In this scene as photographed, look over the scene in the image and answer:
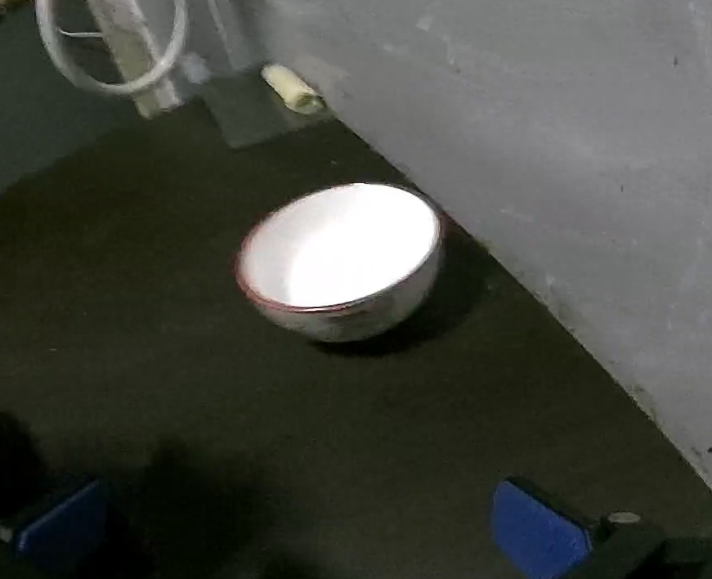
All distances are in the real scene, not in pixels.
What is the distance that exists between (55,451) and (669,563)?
0.26 metres

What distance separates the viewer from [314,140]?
413 millimetres

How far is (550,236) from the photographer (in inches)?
9.20

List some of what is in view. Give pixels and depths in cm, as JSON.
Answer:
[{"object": "white bowl", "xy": [342, 262], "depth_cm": 25.8}, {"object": "tabletop", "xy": [145, 340], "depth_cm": 29.5}]

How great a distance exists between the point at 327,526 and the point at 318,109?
0.34 m

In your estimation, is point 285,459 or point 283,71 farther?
point 283,71

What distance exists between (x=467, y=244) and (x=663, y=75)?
6.26 inches

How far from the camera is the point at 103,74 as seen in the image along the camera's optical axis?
1.07 metres

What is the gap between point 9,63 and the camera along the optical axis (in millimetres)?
977

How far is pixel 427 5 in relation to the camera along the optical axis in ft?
0.77

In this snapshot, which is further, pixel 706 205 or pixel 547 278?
pixel 547 278

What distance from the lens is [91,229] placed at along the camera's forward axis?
0.41 metres

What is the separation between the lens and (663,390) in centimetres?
19.4

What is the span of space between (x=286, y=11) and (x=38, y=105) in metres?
0.85

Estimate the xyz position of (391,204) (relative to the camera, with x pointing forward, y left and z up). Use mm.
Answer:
(268, -16, 38)

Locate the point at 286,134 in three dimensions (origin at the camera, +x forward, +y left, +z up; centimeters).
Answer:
(43.3, 4.9, 11.4)

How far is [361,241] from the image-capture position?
0.864ft

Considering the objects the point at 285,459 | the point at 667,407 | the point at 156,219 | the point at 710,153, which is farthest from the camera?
the point at 156,219
